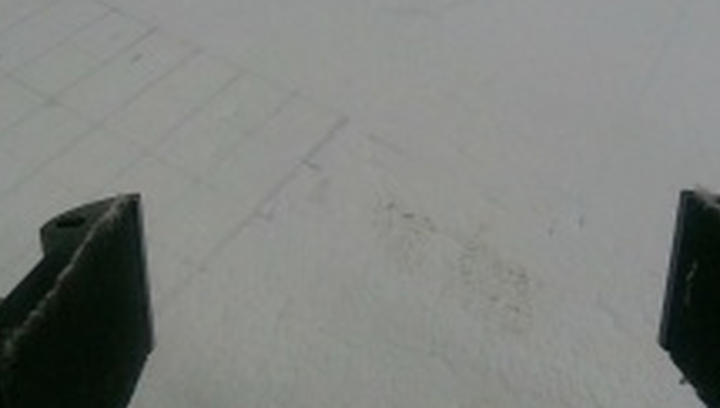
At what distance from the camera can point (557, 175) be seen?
8.70 inches

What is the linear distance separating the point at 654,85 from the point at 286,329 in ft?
0.532

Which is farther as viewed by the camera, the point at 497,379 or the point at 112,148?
the point at 112,148

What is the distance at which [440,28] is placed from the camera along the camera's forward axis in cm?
26.7

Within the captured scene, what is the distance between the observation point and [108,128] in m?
0.215

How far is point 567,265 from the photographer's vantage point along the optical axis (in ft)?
0.648

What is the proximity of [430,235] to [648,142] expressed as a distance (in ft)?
0.282

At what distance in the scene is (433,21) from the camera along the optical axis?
269mm

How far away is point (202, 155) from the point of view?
0.694 ft

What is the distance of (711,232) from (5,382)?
0.083m

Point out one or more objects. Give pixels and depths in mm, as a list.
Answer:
- white grid mat [426,61]: 252 mm

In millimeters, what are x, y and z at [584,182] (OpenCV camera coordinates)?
(67, -6, 220)

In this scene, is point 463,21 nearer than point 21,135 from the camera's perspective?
No

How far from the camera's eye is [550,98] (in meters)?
0.246

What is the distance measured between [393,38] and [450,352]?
127 millimetres

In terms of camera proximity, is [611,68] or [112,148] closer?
[112,148]

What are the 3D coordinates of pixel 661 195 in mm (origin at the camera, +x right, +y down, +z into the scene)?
(89, -2, 220)

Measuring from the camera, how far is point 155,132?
0.708ft
